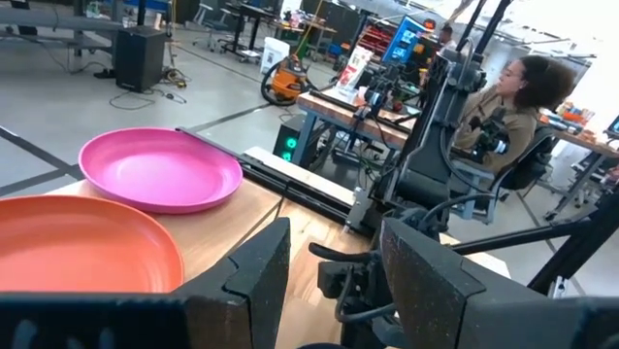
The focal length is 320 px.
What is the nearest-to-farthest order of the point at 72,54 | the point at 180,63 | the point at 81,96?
the point at 81,96
the point at 72,54
the point at 180,63

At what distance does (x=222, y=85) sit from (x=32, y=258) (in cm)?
445.4

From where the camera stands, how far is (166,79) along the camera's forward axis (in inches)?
148.09

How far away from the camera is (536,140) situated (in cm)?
178.2

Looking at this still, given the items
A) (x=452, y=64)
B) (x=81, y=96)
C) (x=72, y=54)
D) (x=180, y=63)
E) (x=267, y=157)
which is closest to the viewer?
(x=452, y=64)

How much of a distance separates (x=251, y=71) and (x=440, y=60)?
526.1 centimetres

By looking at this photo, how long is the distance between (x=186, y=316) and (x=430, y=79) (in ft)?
1.82

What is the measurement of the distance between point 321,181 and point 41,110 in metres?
2.66

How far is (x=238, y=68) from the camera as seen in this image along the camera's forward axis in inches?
207.29

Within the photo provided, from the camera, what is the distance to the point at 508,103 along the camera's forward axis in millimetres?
1603

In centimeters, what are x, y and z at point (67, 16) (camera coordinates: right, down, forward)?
(-234.0, -152.8, 303.4)

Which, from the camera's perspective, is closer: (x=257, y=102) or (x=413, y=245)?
(x=413, y=245)

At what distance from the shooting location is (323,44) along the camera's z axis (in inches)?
204.21

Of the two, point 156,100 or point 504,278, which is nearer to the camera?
point 504,278

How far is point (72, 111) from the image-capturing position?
255.3 cm

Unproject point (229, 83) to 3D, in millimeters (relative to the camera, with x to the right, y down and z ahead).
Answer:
(-1157, -1317, 4551)

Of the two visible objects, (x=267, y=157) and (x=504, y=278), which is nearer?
(x=504, y=278)

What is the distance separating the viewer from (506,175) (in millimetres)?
1876

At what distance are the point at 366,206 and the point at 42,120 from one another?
2662 millimetres

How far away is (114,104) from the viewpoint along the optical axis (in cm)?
289.4

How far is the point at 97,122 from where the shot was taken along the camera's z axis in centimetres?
251.1

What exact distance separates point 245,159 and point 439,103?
0.53 meters

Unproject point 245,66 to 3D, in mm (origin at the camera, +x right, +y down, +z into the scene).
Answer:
(-1106, -1874, 5482)
